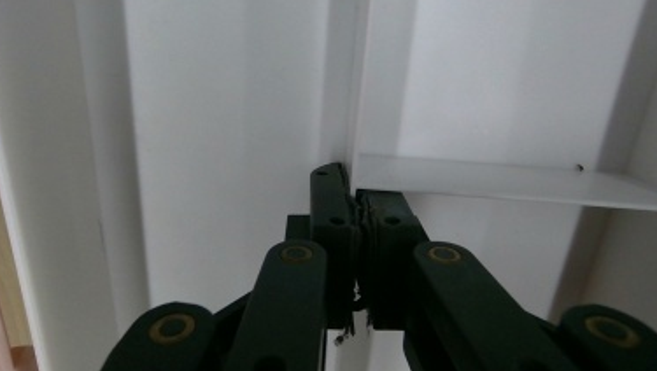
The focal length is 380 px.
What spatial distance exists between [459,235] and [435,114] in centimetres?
5.1

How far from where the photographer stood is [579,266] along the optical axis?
0.168 meters

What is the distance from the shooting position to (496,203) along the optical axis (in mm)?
155

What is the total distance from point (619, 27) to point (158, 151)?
0.180m

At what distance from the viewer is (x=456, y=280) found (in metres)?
0.066

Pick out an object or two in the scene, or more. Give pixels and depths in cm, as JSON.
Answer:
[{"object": "white divider", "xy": [507, 181], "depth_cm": 13.4}]

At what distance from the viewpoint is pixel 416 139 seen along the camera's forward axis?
0.511ft

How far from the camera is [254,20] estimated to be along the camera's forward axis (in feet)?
0.443

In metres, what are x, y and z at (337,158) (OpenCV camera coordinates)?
(0.003, -0.010, 0.146)

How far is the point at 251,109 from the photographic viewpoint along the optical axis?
14.5 cm

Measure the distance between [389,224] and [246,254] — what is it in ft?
0.325

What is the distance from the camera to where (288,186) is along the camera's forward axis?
6.07 inches

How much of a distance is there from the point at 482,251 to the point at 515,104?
0.062 meters

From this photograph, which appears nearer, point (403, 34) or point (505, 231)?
point (403, 34)

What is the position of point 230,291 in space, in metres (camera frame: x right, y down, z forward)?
(-0.045, 0.048, 0.173)

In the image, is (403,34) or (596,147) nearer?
(403,34)

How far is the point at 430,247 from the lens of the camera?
0.250ft
